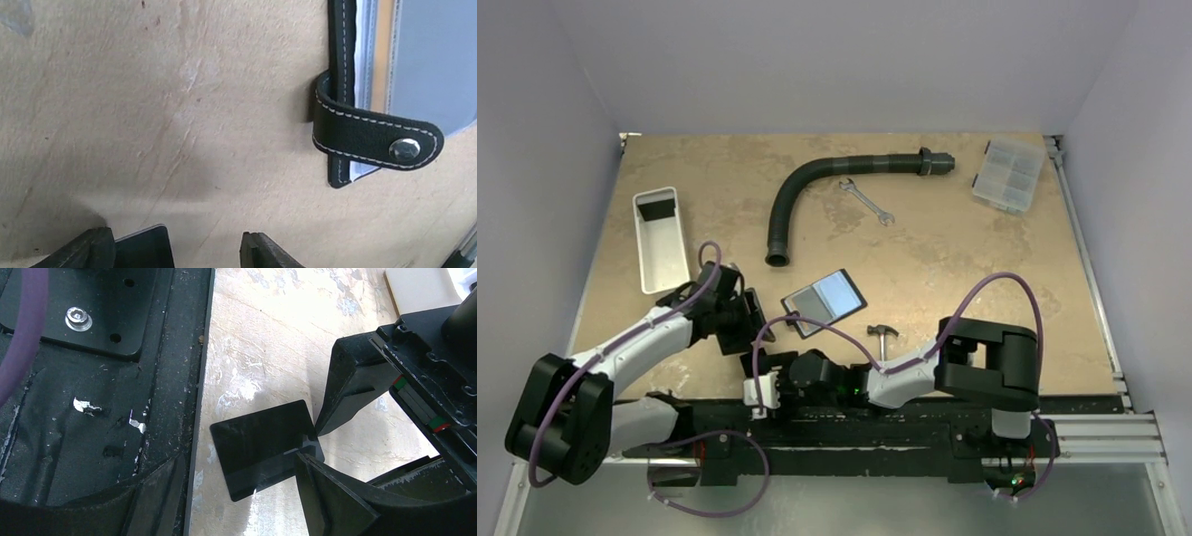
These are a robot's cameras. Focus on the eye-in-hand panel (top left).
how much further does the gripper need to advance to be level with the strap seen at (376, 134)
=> Roughly 2.1 cm
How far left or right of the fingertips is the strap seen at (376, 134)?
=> 6.9 cm to the right
